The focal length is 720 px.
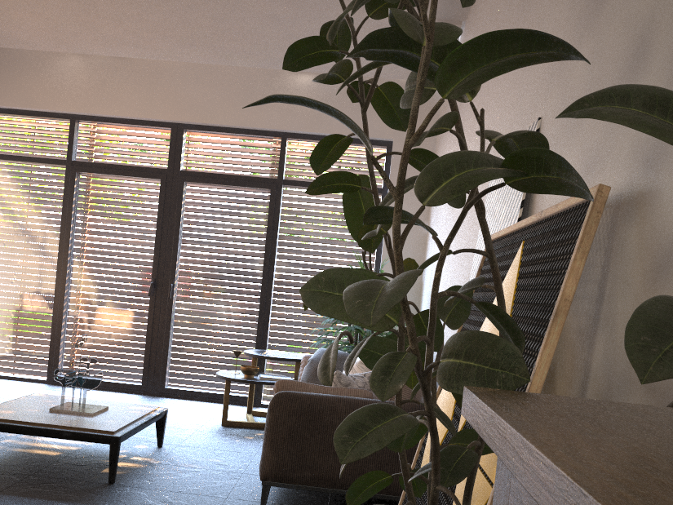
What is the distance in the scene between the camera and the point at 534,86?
3003mm

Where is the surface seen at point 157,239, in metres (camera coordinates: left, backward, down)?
(1.90, -7.66, -0.14)

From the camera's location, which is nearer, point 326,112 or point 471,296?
point 326,112

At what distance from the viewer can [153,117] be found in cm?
765

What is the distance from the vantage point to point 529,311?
207cm

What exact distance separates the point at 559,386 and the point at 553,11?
1.47 metres

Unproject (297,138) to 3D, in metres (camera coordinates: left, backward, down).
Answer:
(0.41, -7.68, -1.19)

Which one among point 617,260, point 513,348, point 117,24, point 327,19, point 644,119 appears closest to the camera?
point 644,119

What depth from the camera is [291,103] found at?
1018mm

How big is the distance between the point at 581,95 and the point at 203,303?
5.91 meters

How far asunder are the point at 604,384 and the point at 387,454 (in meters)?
2.44

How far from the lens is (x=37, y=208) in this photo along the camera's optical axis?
7809mm

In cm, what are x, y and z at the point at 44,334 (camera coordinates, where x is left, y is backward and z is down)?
(318, -772, 89)

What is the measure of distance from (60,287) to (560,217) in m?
6.66

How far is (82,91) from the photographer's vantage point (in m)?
7.69

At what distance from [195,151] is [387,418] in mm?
6991

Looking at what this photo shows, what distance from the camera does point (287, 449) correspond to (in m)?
4.05

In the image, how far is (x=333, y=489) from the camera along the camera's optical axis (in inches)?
160

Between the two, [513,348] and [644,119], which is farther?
[513,348]

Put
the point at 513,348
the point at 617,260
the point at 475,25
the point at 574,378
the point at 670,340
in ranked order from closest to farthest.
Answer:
the point at 670,340 → the point at 513,348 → the point at 617,260 → the point at 574,378 → the point at 475,25

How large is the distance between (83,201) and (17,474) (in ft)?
13.5

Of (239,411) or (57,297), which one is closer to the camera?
(239,411)

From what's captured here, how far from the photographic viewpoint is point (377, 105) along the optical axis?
2.06 metres
